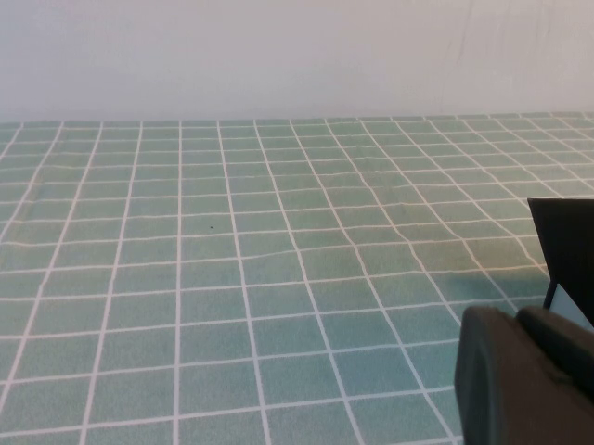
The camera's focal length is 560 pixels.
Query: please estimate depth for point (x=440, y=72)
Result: 75.5 centimetres
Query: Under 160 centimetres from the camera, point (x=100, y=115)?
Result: yes
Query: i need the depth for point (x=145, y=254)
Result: 44.8 centimetres
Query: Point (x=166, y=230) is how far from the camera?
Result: 48.2 centimetres
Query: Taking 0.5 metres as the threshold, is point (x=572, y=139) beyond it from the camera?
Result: yes
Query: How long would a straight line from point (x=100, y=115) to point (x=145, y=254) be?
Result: 33.0 centimetres
